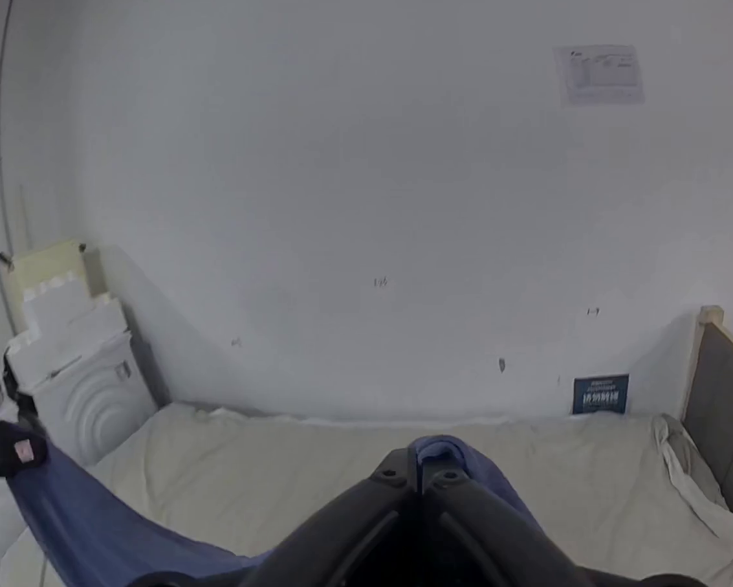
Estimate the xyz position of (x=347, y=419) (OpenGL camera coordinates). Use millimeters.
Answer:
(-78, -452, -1276)

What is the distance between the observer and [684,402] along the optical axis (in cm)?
76.8

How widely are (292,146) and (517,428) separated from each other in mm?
1077

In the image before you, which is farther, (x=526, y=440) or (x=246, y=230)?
(x=246, y=230)

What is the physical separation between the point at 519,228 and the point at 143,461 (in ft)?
4.792

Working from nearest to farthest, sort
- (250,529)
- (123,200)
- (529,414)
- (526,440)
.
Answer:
(250,529) < (526,440) < (529,414) < (123,200)

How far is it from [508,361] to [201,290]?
1145mm

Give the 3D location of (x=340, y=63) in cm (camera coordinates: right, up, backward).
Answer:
(-9.3, 64.9, -91.4)

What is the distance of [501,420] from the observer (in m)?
1.030

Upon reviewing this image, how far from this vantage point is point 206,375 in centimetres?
151.8

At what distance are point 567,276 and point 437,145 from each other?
1.624 ft

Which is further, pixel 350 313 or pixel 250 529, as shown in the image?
pixel 350 313

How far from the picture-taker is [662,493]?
1.828ft

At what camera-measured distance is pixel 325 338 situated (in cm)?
122.0

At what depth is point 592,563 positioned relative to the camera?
492mm

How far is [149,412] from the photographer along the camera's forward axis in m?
1.530

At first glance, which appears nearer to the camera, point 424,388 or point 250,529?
point 250,529

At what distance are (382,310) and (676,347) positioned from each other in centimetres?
91.9

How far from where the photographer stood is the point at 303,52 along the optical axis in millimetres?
939

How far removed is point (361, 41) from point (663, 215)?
3.132 ft

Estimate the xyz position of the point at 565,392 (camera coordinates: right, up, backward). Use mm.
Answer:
(601, -309, -985)

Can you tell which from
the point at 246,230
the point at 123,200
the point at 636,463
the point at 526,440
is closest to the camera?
the point at 636,463

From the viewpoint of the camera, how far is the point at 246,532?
786 mm
